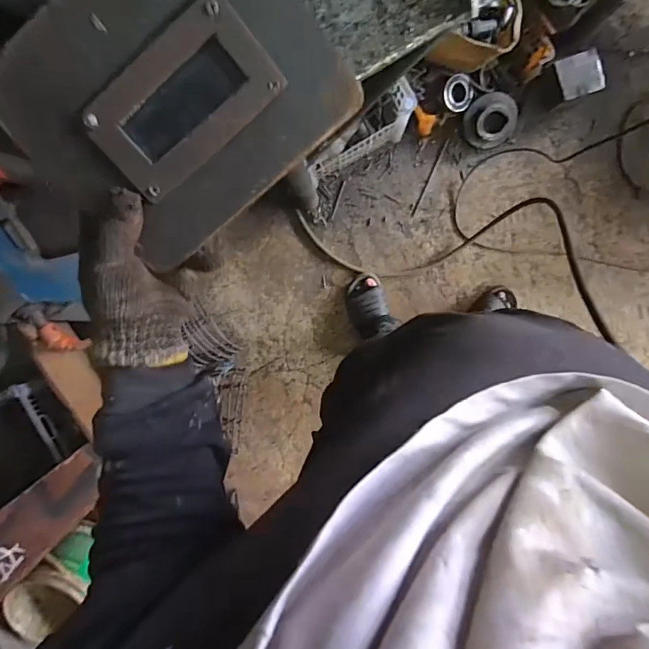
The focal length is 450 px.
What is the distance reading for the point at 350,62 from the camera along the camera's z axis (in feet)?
1.155

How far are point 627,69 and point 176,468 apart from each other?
4.746 feet

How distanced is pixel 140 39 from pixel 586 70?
1160 mm

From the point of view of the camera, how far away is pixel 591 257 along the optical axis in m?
1.242

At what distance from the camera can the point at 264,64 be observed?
29.4cm

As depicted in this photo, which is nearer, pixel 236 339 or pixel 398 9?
pixel 398 9

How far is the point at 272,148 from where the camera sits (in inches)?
12.71

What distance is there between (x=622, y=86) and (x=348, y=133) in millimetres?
708

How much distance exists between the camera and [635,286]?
1242 millimetres

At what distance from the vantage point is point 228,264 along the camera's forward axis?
128.3 cm

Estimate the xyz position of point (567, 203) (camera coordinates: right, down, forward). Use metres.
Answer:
(0.641, -0.327, 1.204)

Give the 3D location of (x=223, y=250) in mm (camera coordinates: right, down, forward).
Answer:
(-297, -221, 1269)

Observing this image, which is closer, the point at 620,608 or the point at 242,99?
the point at 620,608

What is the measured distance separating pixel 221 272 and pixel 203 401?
941mm

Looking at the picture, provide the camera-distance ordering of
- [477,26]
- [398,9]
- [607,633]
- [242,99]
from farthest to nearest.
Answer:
[477,26], [398,9], [242,99], [607,633]

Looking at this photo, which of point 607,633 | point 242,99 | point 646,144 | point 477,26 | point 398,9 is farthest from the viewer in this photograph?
point 646,144

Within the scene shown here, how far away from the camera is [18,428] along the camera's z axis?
4.157 ft

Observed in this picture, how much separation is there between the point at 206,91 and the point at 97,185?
104 mm

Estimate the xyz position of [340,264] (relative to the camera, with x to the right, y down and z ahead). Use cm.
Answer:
(4.1, -17.4, 126.0)

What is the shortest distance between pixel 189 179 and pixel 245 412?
108.8cm

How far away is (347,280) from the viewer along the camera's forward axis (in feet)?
4.158

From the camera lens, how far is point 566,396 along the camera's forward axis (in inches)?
10.64

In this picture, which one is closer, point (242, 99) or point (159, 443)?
point (242, 99)
